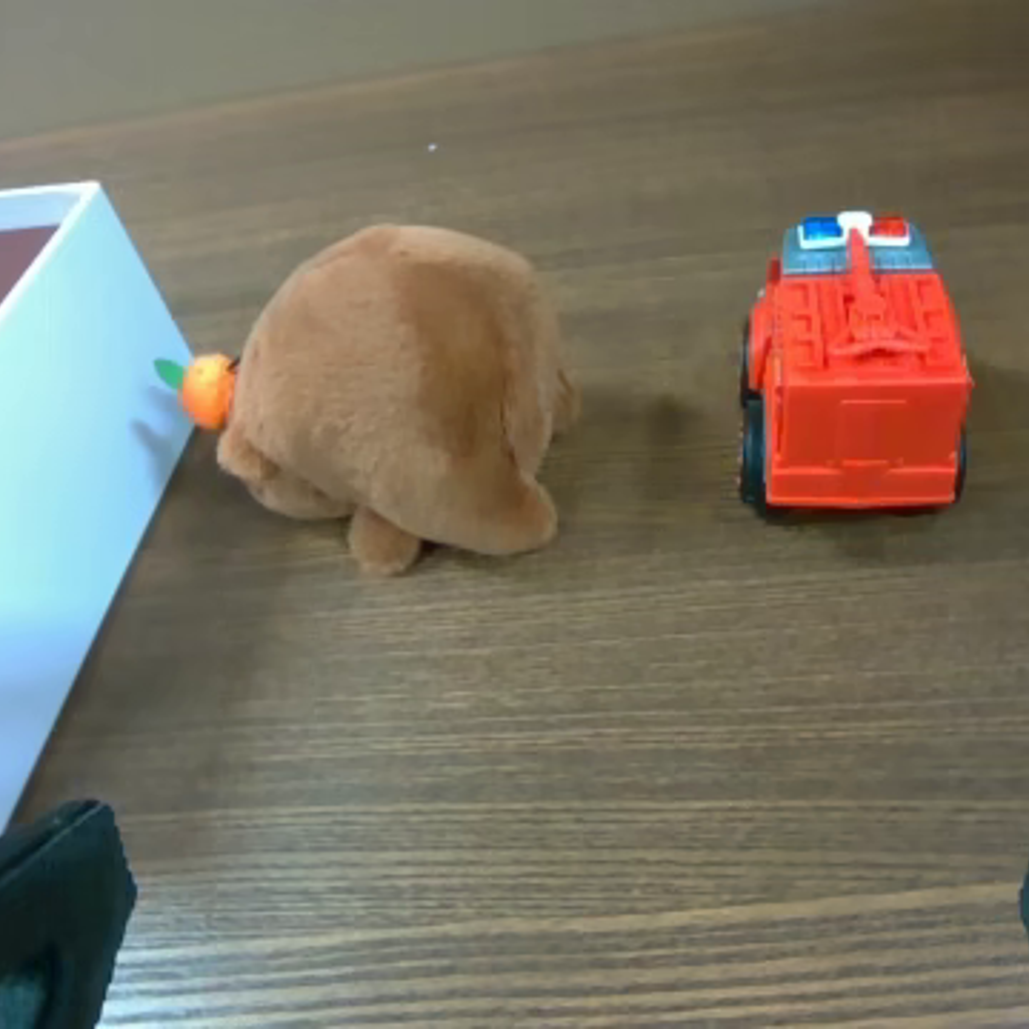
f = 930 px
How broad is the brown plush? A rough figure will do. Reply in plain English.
It's about 10 centimetres across.
